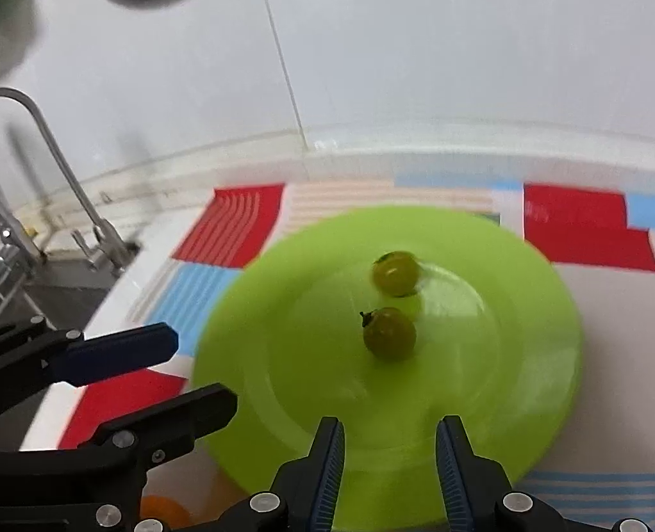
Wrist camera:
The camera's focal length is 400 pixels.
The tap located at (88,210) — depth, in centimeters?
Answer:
36.2
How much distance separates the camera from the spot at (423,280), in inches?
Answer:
9.4
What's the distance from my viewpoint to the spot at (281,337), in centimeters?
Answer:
23.7
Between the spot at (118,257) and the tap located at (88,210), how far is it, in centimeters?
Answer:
6.3
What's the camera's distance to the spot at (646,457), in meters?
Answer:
0.125
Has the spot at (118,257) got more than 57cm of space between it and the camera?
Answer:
no
